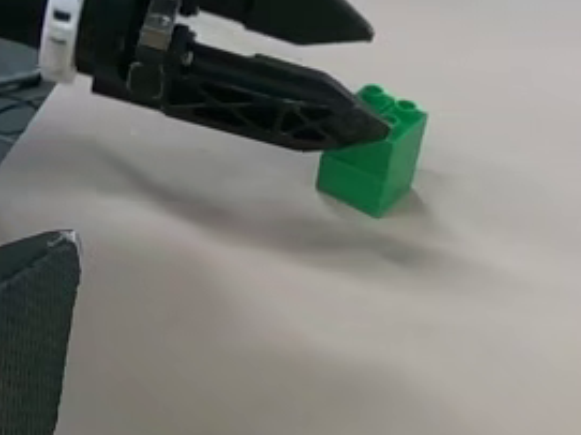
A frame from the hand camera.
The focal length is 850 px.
Estimate depth: the point at column 56, row 256. [inches] Just the number. 3.6
What's the camera's distance to the point at column 245, row 324? [inches] Just the number. 11.2
How much depth separates the point at column 183, row 305 from the point at column 419, row 238? [inches] Just the number. 1.8
how far away is the point at column 440, row 309 from the camera in this shot
[inches] Just the number. 12.0
